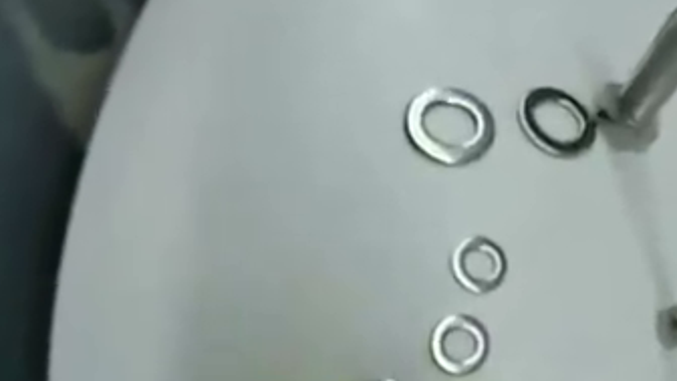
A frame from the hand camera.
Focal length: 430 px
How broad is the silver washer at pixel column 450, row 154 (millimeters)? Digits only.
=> 35
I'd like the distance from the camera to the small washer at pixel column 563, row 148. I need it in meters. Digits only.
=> 0.158
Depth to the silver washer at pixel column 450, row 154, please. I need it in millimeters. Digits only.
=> 157
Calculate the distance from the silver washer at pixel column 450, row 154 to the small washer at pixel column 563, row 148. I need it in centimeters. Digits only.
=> 4.8
